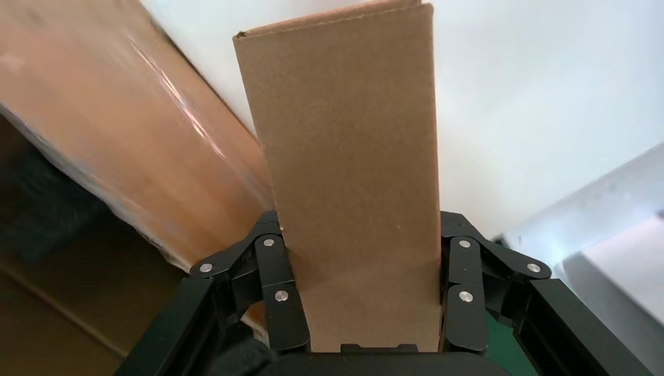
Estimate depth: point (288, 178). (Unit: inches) 4.4 inches.
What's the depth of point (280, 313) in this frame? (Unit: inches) 3.7 inches.
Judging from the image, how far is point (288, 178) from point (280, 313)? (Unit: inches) 1.6 inches.
